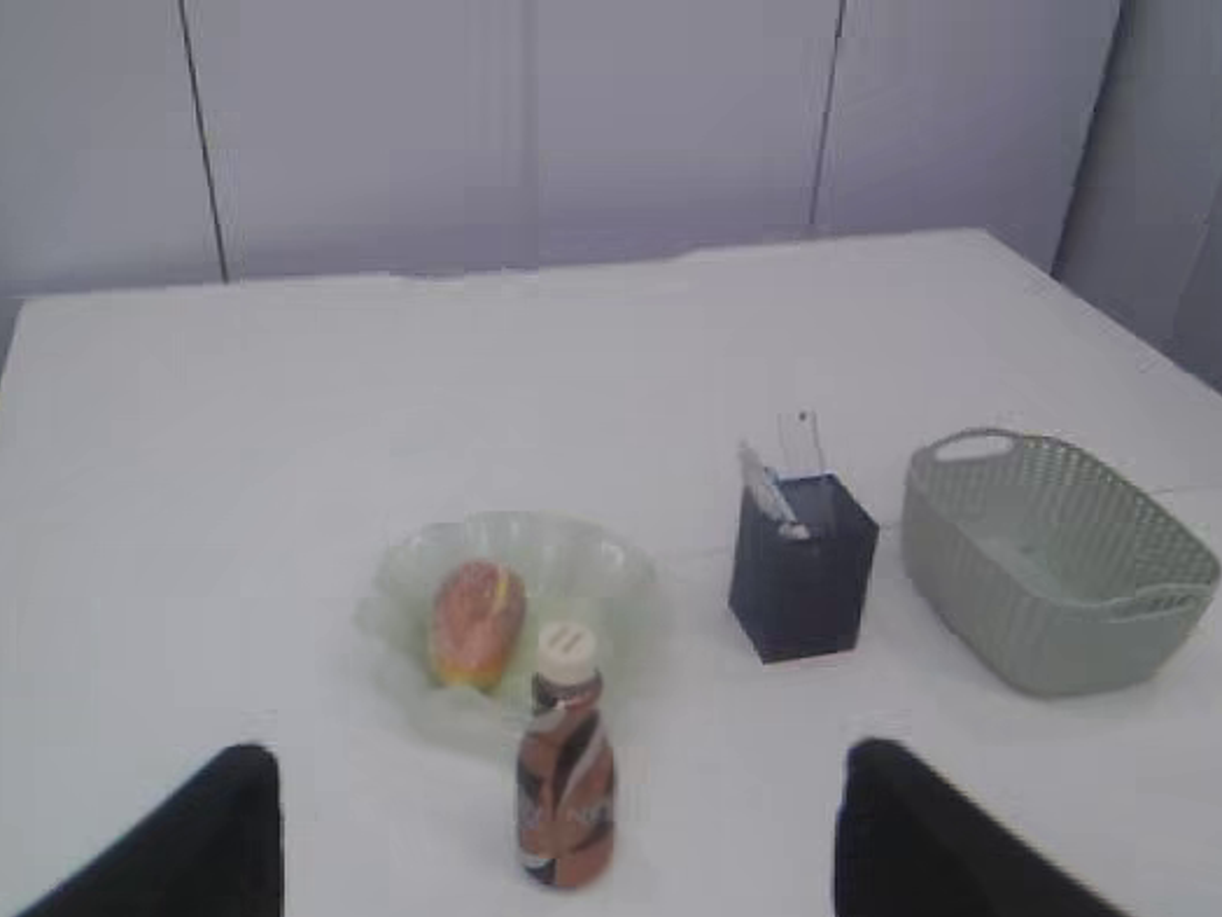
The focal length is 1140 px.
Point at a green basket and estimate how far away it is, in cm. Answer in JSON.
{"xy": [1059, 570], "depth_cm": 91.2}
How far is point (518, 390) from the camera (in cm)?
115.0
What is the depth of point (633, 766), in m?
0.741
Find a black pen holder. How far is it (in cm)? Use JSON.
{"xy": [796, 589], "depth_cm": 78.8}
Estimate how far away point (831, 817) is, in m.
0.707
